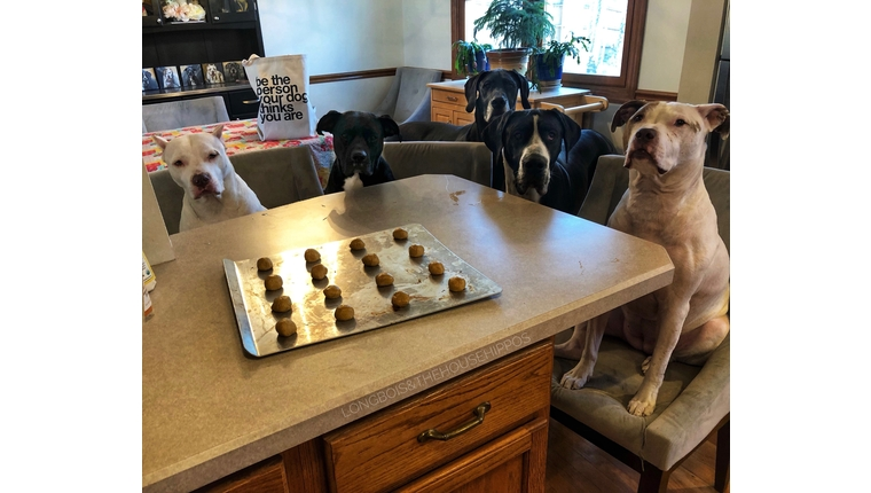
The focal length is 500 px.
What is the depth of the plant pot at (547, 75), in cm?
345.3
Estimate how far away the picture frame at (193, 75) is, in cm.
469.3
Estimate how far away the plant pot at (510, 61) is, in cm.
338.9
